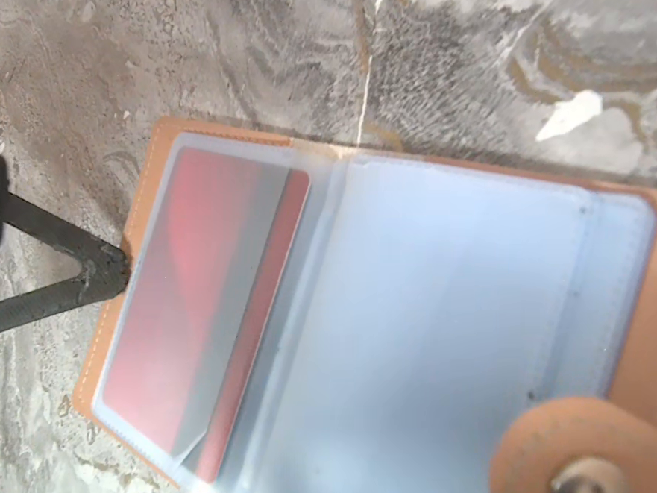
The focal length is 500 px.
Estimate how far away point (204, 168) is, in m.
0.161
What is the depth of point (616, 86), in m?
0.104
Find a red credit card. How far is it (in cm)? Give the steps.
Position in the image: (225, 226)
Edge pixels: (154, 442), (245, 159)
Span in the image = √((245 − 154)² + (442 − 159)²) = 297 px
Real span ≈ 8.4 cm
Depth = focal length × real span / span in the image = 500 × 8.4 / 297 = 14.1 cm
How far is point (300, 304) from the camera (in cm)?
13.1
